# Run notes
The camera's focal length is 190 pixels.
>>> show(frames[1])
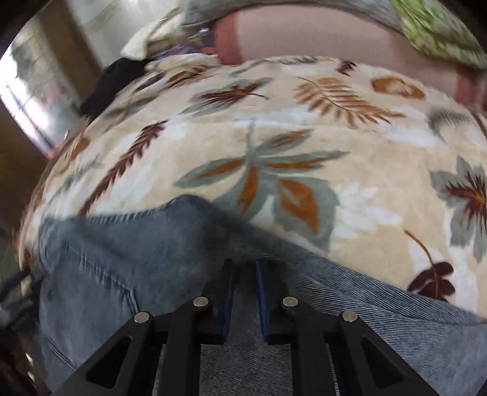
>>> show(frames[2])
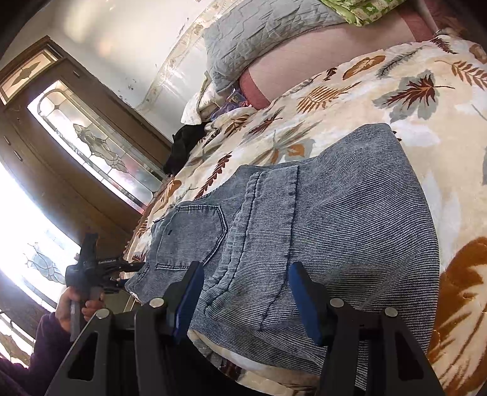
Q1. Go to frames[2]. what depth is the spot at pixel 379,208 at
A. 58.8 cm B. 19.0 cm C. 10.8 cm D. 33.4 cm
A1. C

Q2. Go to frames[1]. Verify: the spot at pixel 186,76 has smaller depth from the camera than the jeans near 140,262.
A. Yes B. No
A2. B

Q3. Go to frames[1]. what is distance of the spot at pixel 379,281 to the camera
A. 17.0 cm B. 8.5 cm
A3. B

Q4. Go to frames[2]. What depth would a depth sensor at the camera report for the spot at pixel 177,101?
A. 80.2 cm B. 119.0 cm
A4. B

